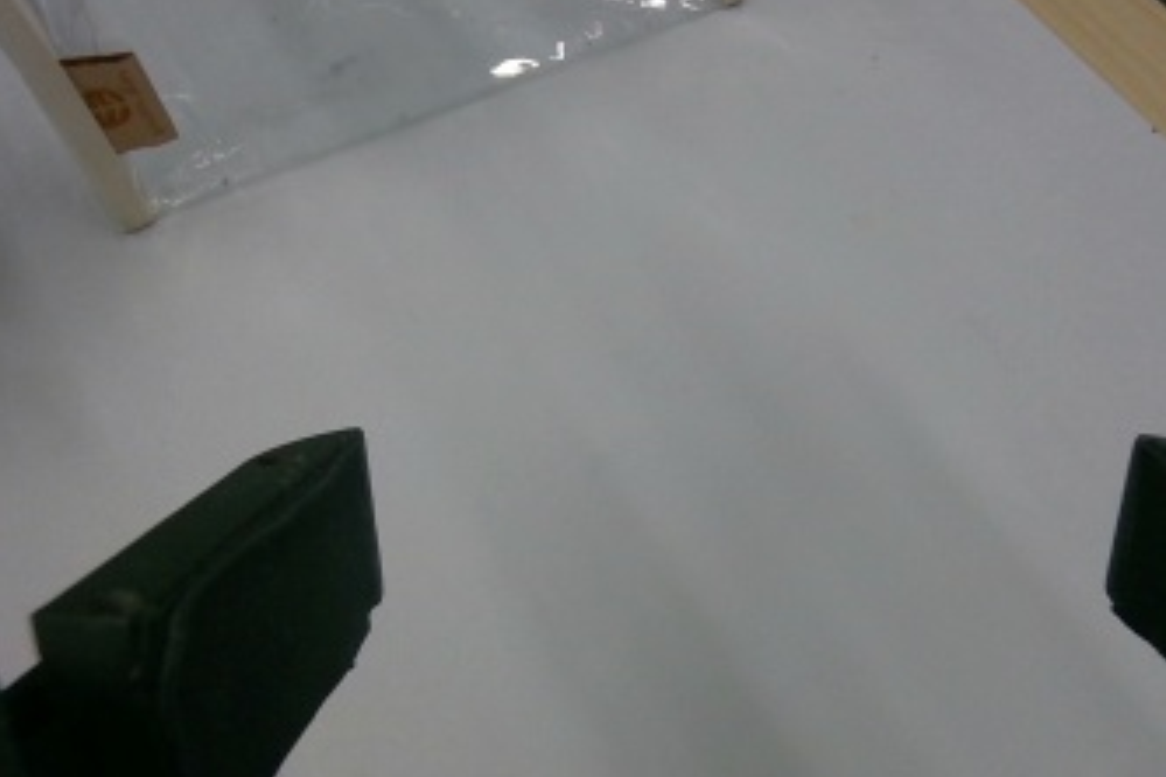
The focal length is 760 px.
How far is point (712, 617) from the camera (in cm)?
21.6
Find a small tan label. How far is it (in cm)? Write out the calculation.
Location: (110, 75)
Endpoints: (97, 56), (147, 144)
Apparent span = sqrt((147 - 97)**2 + (144 - 56)**2) = 101 px
True span ~ 2.8 cm
Depth = focal length * true span / apparent span = 760 * 2.8 / 101 = 21.1 cm
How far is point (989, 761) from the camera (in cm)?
20.8
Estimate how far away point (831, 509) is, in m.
0.233
